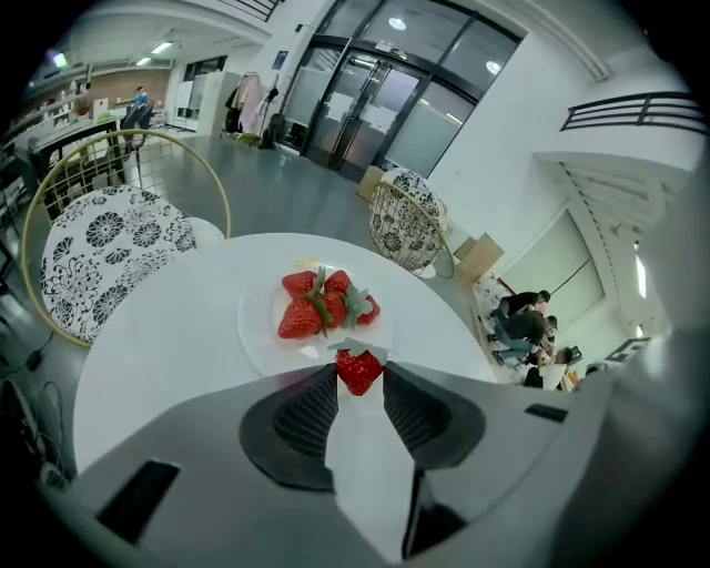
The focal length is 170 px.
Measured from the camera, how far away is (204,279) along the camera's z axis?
5.09 inches

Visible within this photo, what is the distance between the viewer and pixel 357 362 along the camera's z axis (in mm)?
110

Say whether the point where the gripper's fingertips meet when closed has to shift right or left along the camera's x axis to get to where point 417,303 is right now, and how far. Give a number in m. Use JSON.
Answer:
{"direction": "right", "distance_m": 0.087}

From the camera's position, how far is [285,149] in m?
2.930

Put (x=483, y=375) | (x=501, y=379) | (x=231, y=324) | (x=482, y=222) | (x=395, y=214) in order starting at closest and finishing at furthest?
(x=231, y=324) < (x=483, y=375) < (x=395, y=214) < (x=501, y=379) < (x=482, y=222)

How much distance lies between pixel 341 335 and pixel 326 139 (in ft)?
13.154

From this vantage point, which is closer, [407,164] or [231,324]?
[231,324]

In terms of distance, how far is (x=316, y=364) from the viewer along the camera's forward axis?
127mm

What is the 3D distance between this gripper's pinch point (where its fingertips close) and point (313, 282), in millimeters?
84

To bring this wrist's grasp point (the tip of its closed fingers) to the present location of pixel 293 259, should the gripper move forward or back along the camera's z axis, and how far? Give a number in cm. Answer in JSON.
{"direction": "forward", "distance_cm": 8.6}

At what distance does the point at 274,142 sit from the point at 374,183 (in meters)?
2.327

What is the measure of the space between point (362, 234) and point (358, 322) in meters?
2.038

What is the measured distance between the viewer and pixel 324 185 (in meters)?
2.540

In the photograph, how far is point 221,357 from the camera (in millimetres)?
100

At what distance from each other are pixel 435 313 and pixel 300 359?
220mm

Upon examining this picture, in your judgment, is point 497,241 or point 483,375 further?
point 497,241

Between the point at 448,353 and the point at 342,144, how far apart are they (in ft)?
12.662

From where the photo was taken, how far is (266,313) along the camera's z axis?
0.137 meters

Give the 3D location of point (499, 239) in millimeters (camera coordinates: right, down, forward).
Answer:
(2658, -812, 2525)

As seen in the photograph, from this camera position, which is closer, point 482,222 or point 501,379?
point 501,379

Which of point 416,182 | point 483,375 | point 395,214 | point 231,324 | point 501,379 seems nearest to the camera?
point 231,324

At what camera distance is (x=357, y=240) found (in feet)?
6.467

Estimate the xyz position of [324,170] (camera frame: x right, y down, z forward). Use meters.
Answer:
(-0.669, -2.313, 3.045)

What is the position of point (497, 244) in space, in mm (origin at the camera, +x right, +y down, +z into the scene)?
(2611, -707, 2550)

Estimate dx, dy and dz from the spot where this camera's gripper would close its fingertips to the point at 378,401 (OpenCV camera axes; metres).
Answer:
(0.012, 0.053, 0.022)

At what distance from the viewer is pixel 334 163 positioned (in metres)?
3.049

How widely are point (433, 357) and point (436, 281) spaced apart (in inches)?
78.34
